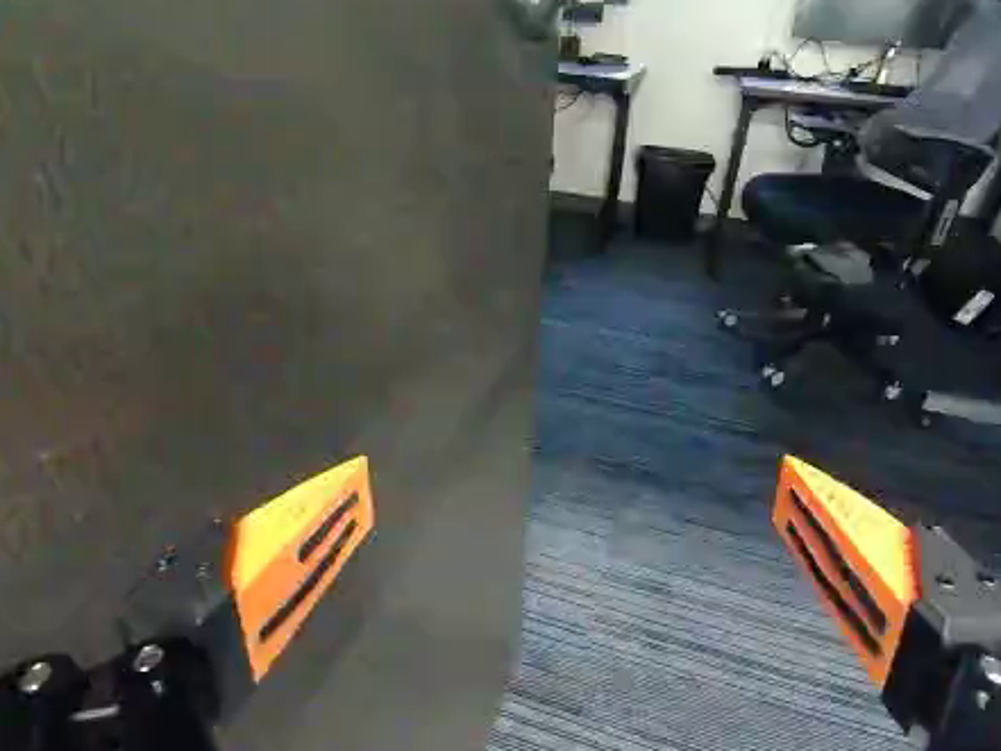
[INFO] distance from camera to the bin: 8 ft.
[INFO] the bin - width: 1 ft.
